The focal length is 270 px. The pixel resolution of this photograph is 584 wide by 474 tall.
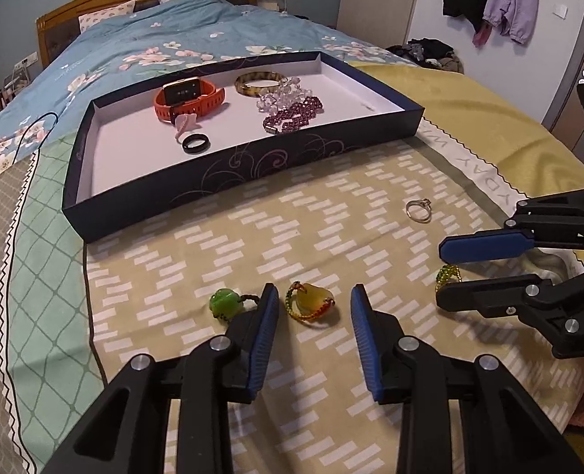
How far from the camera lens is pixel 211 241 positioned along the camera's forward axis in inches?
5.94

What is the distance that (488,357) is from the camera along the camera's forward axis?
0.203ft

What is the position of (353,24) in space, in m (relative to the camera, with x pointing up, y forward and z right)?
(1.937, 1.886, 0.518)

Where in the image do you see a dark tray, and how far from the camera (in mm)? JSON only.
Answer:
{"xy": [241, 178], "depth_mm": 176}

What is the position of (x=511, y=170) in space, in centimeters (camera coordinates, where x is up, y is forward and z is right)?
(7.0, 21.8, 23.7)

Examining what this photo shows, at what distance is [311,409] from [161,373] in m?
0.064

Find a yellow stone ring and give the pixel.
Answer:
[310,301]

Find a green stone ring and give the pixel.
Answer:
(224, 303)

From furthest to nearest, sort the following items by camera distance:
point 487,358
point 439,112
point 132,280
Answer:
point 439,112
point 132,280
point 487,358

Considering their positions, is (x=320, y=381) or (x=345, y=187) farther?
(x=345, y=187)

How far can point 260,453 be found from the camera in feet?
0.281

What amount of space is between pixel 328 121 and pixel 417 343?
0.712 ft

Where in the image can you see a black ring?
(196,144)

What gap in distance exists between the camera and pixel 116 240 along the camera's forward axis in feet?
0.480

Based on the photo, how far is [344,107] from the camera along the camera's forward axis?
0.262 m

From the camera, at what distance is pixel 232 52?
0.679 m

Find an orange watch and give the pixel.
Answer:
(188, 99)

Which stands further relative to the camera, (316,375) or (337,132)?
(337,132)

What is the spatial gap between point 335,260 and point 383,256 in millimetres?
29

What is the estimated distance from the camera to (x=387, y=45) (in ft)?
5.563

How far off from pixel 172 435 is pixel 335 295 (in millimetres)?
106

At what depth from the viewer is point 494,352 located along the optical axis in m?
0.110

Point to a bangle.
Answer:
(258, 83)
